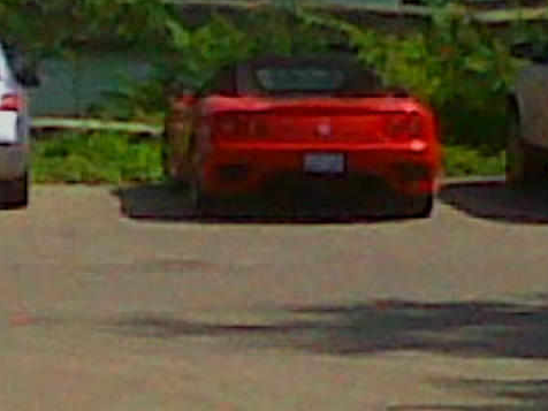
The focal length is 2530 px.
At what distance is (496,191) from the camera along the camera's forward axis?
2202 cm

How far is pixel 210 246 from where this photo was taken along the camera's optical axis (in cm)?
1792

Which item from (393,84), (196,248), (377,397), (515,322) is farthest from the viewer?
(393,84)

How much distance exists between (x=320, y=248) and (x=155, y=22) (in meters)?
9.19

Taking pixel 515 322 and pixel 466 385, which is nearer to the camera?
pixel 466 385

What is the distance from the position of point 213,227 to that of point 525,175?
12.6 ft

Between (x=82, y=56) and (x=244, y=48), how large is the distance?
2124 millimetres

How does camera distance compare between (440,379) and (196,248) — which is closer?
(440,379)

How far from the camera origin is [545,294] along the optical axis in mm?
15438

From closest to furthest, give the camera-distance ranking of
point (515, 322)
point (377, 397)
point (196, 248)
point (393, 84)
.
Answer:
point (377, 397), point (515, 322), point (196, 248), point (393, 84)

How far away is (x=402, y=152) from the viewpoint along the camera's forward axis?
19.3 metres

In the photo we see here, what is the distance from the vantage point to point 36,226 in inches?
754

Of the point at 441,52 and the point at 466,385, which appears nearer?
the point at 466,385

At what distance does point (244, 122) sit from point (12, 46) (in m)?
8.03

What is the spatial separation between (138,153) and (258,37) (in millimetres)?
2963

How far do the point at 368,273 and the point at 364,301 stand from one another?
137 centimetres

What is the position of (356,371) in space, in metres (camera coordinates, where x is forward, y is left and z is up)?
(12.33, -0.40, -0.81)

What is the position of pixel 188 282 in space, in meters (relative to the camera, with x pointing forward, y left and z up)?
(15.88, 0.54, -0.48)

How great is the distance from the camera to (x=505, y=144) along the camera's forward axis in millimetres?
23910

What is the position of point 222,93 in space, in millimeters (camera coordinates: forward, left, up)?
(19771, 401, 874)

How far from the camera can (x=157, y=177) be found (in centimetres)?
2277

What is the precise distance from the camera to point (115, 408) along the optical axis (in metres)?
11.1

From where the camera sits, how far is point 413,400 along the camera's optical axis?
11.4 metres
